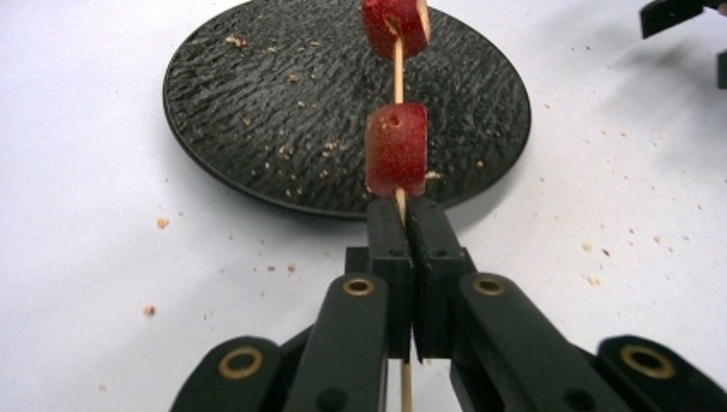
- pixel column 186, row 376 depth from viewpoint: 13.7 cm
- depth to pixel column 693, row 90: 28.3 cm
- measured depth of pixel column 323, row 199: 16.4 cm
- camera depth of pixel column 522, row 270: 17.7 cm
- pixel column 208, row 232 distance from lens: 17.3 cm
